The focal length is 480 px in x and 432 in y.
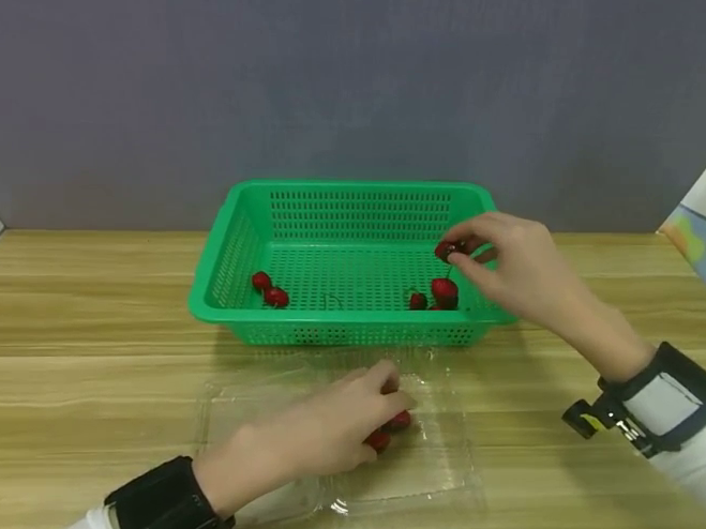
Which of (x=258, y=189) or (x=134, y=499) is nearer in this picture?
(x=134, y=499)

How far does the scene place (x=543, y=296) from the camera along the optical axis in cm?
36.1

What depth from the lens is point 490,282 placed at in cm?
39.3

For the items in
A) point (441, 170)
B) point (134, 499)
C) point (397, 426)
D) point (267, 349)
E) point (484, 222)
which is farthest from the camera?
point (441, 170)

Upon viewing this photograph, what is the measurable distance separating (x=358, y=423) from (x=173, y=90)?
440mm

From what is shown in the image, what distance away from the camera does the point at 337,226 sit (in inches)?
27.28

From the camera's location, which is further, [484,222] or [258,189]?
[258,189]

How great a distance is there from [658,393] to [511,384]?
0.210 metres

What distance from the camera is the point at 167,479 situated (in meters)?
0.341

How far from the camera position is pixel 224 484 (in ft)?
1.095

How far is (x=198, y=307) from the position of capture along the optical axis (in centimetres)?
49.3

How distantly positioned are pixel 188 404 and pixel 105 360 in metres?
0.123

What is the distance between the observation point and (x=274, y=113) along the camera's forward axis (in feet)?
1.891

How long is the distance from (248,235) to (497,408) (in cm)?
37.8

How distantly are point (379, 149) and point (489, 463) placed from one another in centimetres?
41.7

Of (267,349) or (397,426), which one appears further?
(267,349)

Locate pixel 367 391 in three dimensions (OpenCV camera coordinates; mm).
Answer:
(13, 117, 409)

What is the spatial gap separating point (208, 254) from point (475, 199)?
1.137 ft

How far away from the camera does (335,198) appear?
66.2 centimetres

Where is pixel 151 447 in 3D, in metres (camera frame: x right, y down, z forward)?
(-0.194, 0.195, 0.487)

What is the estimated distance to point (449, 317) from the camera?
0.540 m

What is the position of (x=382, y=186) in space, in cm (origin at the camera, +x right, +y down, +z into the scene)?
(4.1, -11.7, 64.8)

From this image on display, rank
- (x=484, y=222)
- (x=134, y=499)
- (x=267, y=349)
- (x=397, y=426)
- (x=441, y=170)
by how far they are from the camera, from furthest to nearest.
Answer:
(x=441, y=170), (x=267, y=349), (x=397, y=426), (x=484, y=222), (x=134, y=499)
